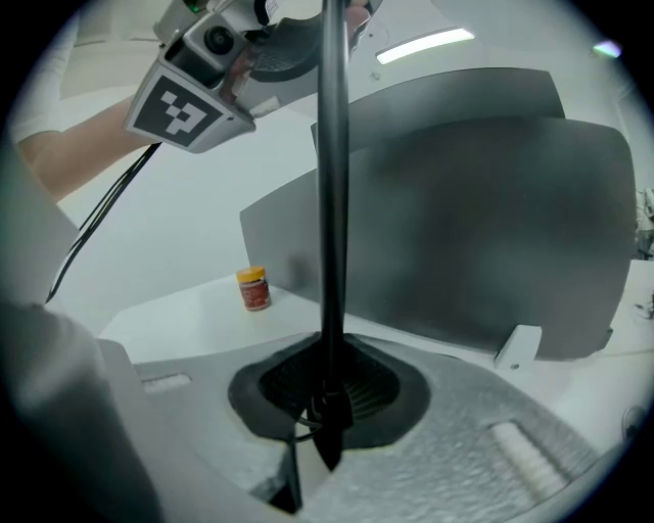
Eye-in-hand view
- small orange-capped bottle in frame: Yes
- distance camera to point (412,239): 6 inches
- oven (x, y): Not in view
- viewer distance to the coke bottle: Coke bottle not visible
